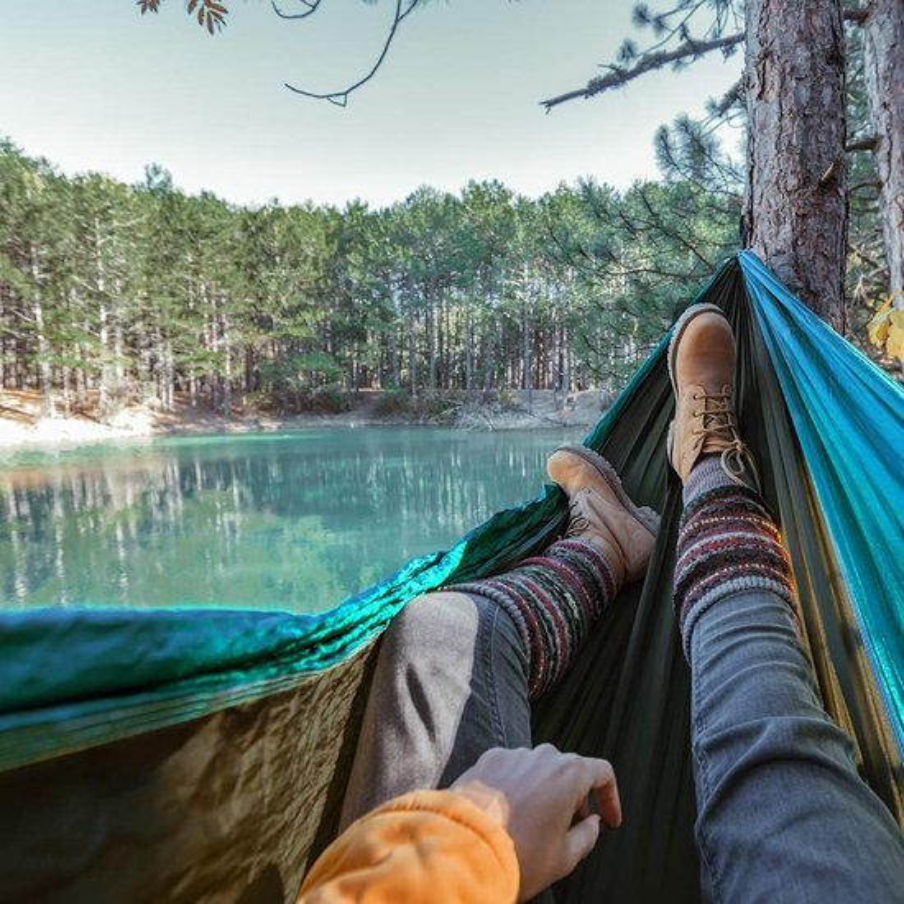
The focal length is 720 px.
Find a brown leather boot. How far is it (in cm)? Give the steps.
Location: (705, 396)
Opposite edges: (694, 304), (735, 482)
Apparent span = sqrt((735 - 694)^2 + (482 - 304)^2) = 183 px
True span: about 25.7 cm
Depth = focal length * true span / apparent span = 720 * 25.7 / 183 = 101.1 cm
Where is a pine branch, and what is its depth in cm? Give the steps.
Location: (643, 68)
Opposite edges: (541, 106), (742, 33)
Apparent span = sqrt((742 - 541)^2 + (106 - 33)^2) = 214 px
True span: about 55.9 cm
Depth = focal length * true span / apparent span = 720 * 55.9 / 214 = 188.1 cm
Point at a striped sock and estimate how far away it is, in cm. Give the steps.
Location: (724, 548)
Opposite edges: (687, 654), (717, 459)
Apparent span = sqrt((717 - 687)^2 + (654 - 459)^2) = 197 px
True span: about 21.2 cm
Depth = focal length * true span / apparent span = 720 * 21.2 / 197 = 77.5 cm
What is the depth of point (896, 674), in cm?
62.8
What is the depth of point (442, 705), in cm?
59.2
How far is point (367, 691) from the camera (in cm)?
62.9
